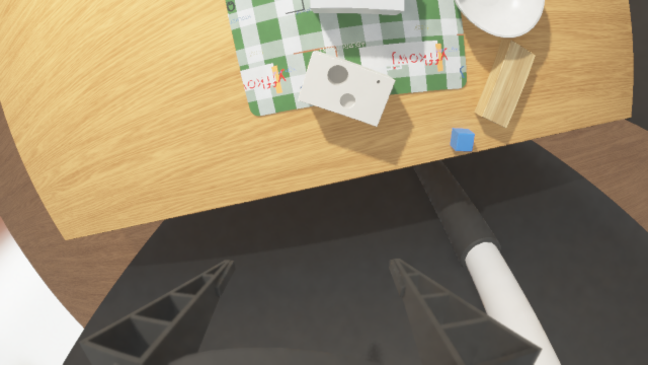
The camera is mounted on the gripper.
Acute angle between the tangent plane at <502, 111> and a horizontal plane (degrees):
0°
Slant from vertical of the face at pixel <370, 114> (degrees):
90°
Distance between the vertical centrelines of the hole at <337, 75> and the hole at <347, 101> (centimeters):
3 cm
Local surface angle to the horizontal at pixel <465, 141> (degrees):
0°
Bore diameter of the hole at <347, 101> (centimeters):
2 cm
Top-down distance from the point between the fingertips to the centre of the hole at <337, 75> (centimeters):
8 cm
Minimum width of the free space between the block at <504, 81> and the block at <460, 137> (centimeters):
3 cm
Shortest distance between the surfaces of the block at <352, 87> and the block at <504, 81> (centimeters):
15 cm
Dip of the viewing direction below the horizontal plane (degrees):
62°
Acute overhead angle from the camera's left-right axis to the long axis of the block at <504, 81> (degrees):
74°
